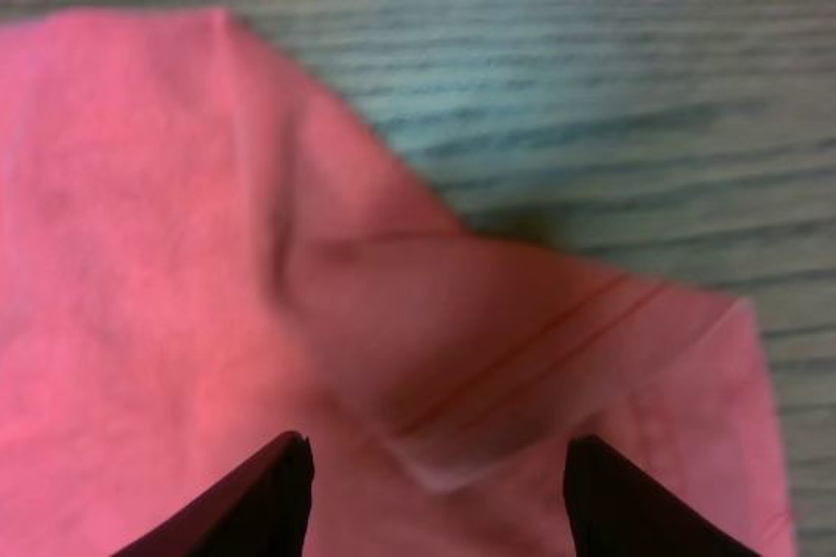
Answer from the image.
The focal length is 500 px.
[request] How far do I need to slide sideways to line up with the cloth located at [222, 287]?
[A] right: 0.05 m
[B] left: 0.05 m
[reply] [B] left: 0.05 m
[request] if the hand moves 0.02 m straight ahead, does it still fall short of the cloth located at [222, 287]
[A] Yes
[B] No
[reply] [A] Yes
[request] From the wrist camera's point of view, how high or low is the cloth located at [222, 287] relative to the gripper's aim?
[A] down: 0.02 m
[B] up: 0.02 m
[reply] [B] up: 0.02 m
